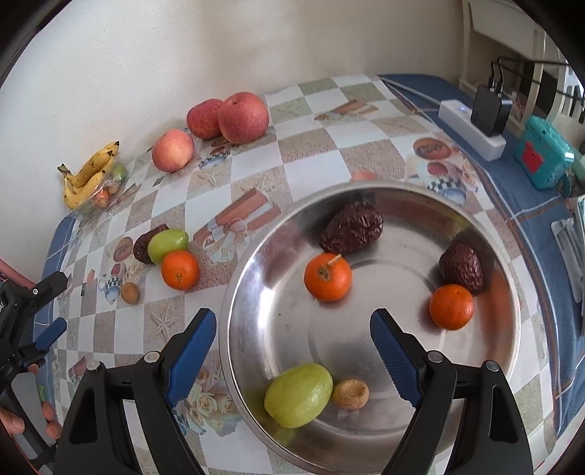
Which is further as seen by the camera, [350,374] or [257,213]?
[257,213]

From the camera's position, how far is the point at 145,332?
0.20 m

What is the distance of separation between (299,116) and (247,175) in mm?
152

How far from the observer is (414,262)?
0.17m

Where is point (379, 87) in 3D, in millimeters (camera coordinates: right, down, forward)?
(158, -295, 302)

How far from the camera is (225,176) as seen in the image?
10.59 inches

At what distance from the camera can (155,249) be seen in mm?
209

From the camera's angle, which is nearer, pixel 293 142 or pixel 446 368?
pixel 446 368

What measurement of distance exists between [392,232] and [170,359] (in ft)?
0.62

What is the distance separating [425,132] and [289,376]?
12.18 inches

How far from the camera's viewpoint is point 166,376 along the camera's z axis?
6.1cm

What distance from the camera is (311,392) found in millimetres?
122

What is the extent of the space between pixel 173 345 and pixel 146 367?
1.6cm

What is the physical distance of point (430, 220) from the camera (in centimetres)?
17.1

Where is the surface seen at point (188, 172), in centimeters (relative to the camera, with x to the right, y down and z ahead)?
(-15.9, -12.1, 30.5)

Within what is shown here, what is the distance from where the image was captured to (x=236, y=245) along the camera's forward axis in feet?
0.73
